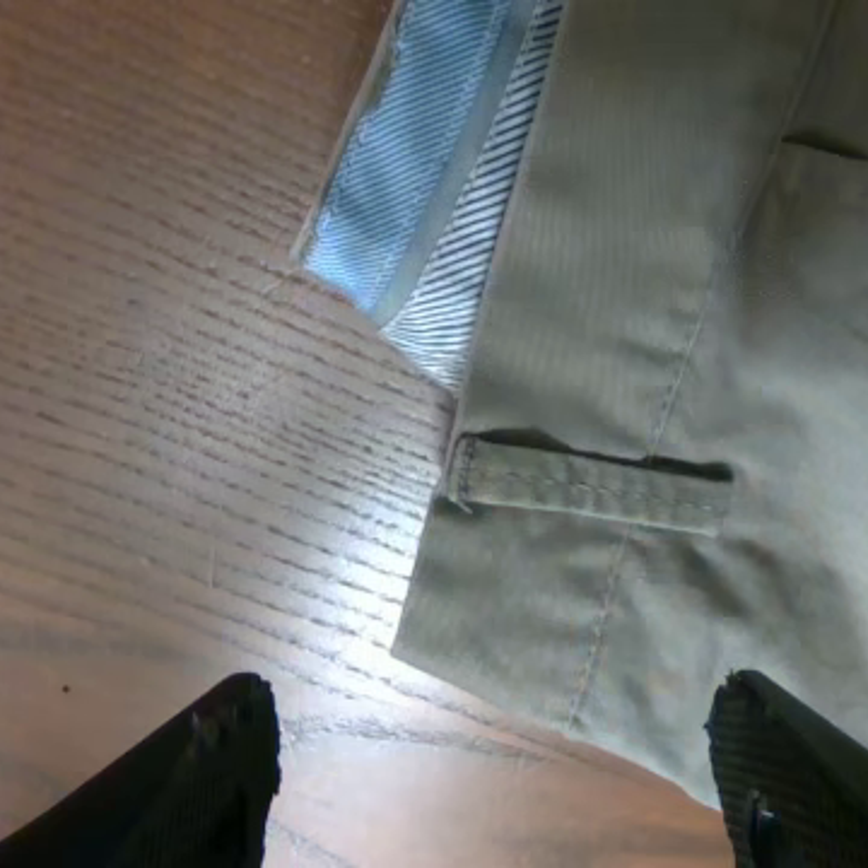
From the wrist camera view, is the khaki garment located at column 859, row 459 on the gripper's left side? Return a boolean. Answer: False
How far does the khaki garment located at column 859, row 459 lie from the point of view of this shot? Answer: 18 centimetres, roughly.
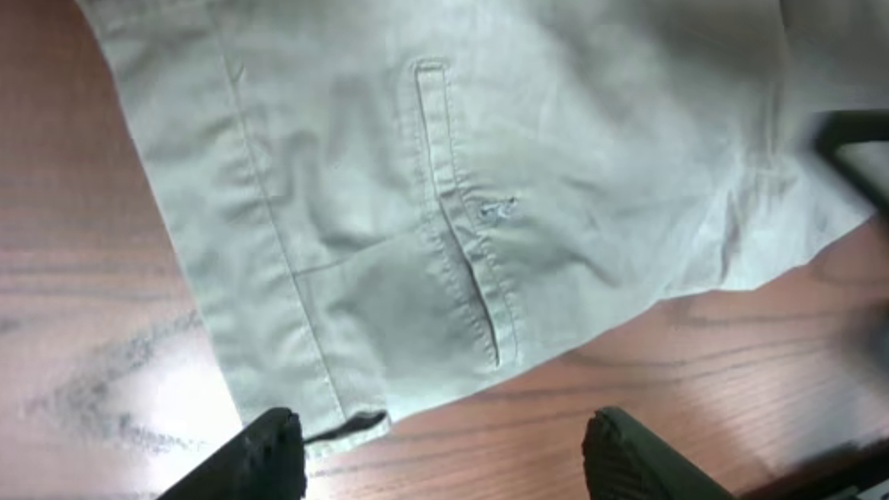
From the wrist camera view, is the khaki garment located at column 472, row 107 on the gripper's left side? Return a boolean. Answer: False
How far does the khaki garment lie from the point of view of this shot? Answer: 25 centimetres, roughly.
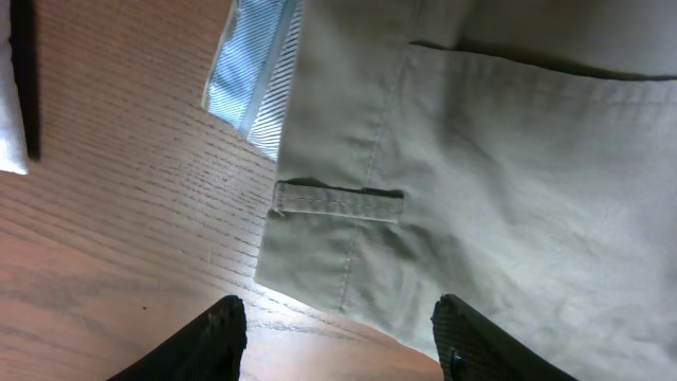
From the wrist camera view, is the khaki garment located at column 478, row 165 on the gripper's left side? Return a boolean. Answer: False
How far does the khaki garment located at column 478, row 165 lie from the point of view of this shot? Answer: 17 centimetres, roughly.
